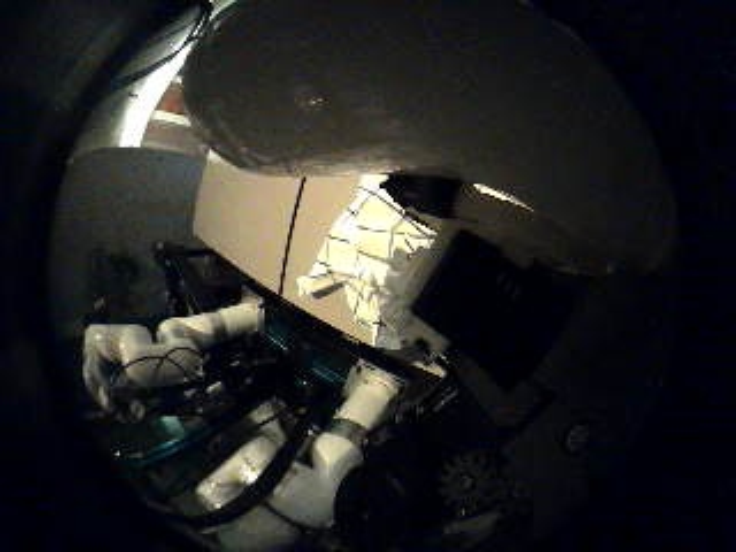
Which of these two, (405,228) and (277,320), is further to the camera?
(277,320)

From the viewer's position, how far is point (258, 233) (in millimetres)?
420

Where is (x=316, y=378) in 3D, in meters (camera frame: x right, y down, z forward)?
(-0.146, 0.318, 0.457)

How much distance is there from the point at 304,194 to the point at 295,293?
0.735 feet

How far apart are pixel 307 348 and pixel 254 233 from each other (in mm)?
356

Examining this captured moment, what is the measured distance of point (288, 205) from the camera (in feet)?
1.210

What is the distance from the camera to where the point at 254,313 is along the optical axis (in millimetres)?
503

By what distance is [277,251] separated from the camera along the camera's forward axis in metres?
0.391

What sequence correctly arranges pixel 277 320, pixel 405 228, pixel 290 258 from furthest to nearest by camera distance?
pixel 277 320, pixel 290 258, pixel 405 228

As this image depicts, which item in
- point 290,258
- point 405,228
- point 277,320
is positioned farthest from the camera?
point 277,320

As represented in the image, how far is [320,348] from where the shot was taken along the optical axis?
43.4 cm

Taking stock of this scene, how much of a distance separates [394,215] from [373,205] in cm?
3.2

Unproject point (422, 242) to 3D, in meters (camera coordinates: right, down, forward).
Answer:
(0.081, -0.042, 0.241)

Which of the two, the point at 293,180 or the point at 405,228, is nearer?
the point at 405,228

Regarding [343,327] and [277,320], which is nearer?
[343,327]

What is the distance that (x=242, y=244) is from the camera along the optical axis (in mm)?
458

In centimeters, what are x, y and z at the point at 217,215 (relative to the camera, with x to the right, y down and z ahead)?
(-59.4, -22.8, 54.1)

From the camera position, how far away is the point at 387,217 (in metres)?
0.239

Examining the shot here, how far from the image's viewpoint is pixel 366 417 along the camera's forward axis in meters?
0.277

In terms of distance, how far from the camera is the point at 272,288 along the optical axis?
40.7 cm

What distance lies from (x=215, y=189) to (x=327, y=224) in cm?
68.2

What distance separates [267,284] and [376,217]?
338 mm

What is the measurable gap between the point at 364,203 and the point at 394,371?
1.175 ft
